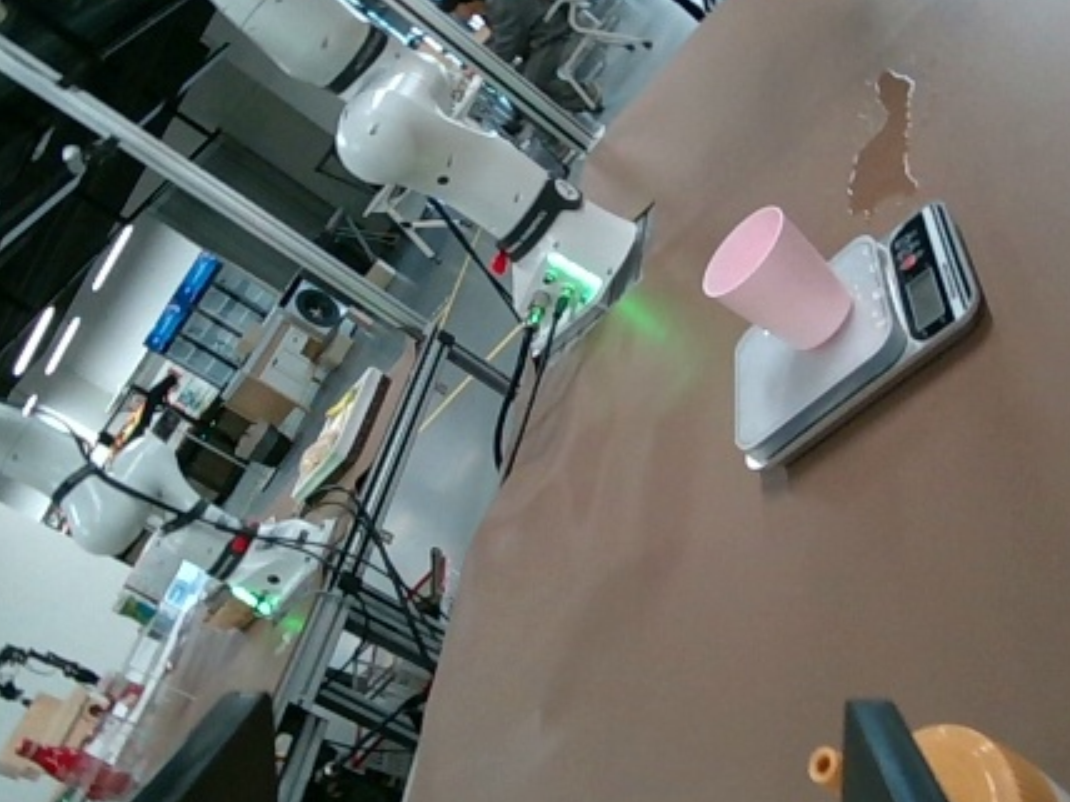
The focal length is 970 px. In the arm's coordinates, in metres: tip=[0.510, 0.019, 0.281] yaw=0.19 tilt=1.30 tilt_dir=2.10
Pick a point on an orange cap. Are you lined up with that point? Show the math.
Orange cap: pixel (983, 775)
Spot straight below the gripper: below the picture
Gap right in the picture ~ 0.004 m
Gap up in the picture ~ 0.042 m
Picture right, in the arm's axes = (cos(yaw), sin(yaw)) = (cos(0.19), sin(0.19)) = (0.982, 0.189)
Picture up, in the arm's axes = (-sin(yaw), cos(yaw)) = (-0.189, 0.982)
Move = gap right * picture right + gap up * picture up = 0.004 * (0.982, 0.189) + 0.042 * (-0.189, 0.982) = (-0.004, 0.042) m
New position = tip + move = (0.510, 0.019) + (-0.004, 0.042) = (0.506, 0.061) m
Length of the move = sqrt((-0.004)**2 + 0.042**2) = 0.042 m
Lined up (within 0.02 m)? 0.042 >= 0.02, so no
